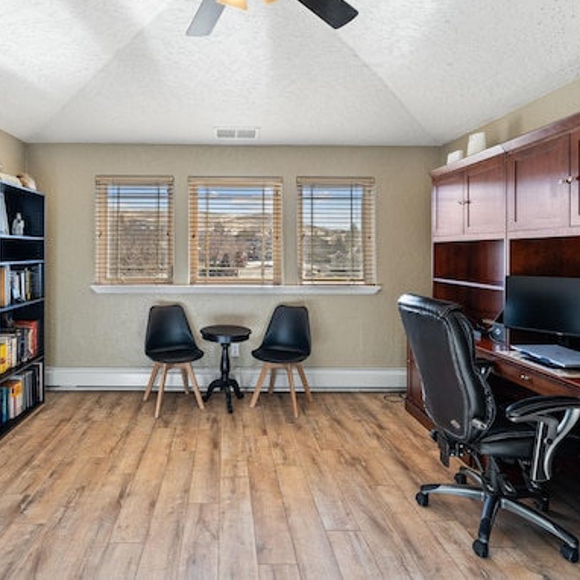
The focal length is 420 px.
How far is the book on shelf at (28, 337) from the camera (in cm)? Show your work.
Edges: (24, 319), (34, 357)
Physical span ≈ 33.9 cm
Apparent span = √((34 - 24)² + (357 - 319)²) = 39 px
Distance = focal length × physical span / apparent span = 420 × 33.9 / 39 = 365.1 cm
